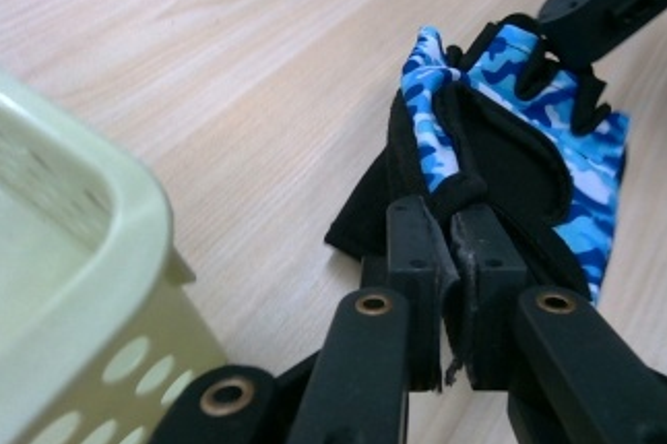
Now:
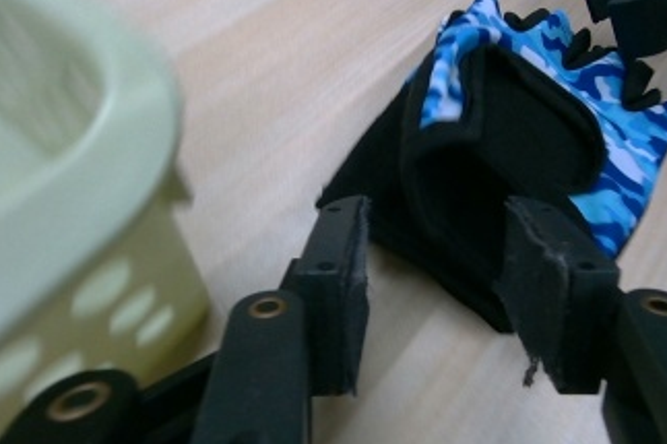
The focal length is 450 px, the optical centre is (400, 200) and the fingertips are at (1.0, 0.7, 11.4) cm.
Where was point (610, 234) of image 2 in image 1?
[593, 261]
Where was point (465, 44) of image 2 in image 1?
[435, 87]
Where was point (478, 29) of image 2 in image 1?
[439, 70]
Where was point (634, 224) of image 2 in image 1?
[610, 245]
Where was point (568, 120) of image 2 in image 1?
[531, 151]
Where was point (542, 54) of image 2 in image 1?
[494, 89]
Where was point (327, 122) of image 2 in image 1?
[320, 182]
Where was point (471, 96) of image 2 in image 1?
[457, 138]
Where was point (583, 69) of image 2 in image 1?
[534, 100]
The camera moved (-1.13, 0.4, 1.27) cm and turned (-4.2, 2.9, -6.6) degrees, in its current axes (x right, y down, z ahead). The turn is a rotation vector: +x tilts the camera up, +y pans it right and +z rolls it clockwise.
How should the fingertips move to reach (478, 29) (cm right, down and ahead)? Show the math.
Match in image 1: (439, 70)
Lens distortion: small
Corrected for the turn = (439, 70) rotated by (4.2, -2.9, 6.6) degrees = (434, 38)
Disparity in x = 434 - 478 = -44 px
Pixels from centre = 434 - 400 = 34 px
Depth = (focal length * move right - pixels from centre * move ahead) / disparity = (450 * (-1.13) - 34 * 1.27) / (-44) = (-508.5 - 43.18) / (-44) = -551.68 / (-44) = 12.5 cm
Right of the camera = (x - centre x) * depth / focal length = (478 - 400) * 12.5 / 450 = 2.2 cm
Down from the camera = (y - centre y) * depth / focal length = (29 - 200) * 12.5 / 450 = -4.8 cm
Offset = (right, down, depth) - fingertips = (2.2, -4.8, 12.5) - (1.0, 0.7, 11.4) = (1.2, -5.5, 1.1) cm
Would the fingertips close on that exact spot? no
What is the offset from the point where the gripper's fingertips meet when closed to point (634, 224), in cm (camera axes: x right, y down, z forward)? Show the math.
Match in image 1: (610, 245)
Lens distortion: small
Corrected for the turn = (610, 245) rotated by (4.2, -2.9, 6.6) degrees = (577, 233)
Disparity in x = 577 - 634 = -57 px
Pixels from centre = 577 - 400 = 177 px
Depth = (focal length * move right - pixels from centre * move ahead) / disparity = (450 * (-1.13) - 177 * 1.27) / (-57) = (-508.5 - 224.79) / (-57) = -733.29 / (-57) = 12.9 cm
Right of the camera = (x - centre x) * depth / focal length = (634 - 400) * 12.9 / 450 = 6.7 cm
Down from the camera = (y - centre y) * depth / focal length = (224 - 200) * 12.9 / 450 = 0.7 cm
Offset = (right, down, depth) - fingertips = (6.7, 0.7, 12.9) - (1.0, 0.7, 11.4) = (5.7, 0.0, 1.5) cm
Would the fingertips close on that exact spot? no
